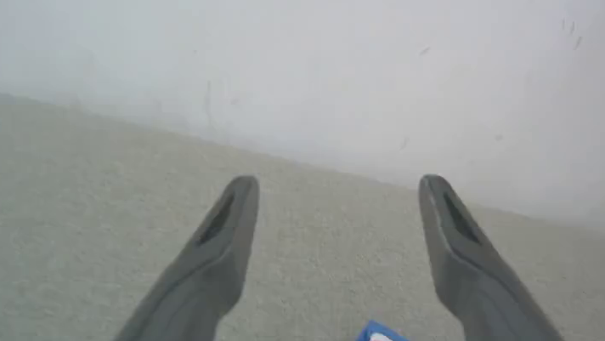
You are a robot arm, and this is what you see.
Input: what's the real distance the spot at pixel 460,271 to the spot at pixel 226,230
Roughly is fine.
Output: They're about 0.05 meters apart.
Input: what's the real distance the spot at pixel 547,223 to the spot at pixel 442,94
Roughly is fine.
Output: They're about 0.20 meters apart.
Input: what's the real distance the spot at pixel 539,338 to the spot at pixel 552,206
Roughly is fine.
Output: They're about 0.67 meters apart.
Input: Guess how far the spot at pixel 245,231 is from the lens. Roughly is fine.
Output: 0.09 meters.
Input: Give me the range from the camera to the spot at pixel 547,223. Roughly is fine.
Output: Depth: 0.46 meters.
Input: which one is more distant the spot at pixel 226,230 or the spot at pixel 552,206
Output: The spot at pixel 552,206 is further away.
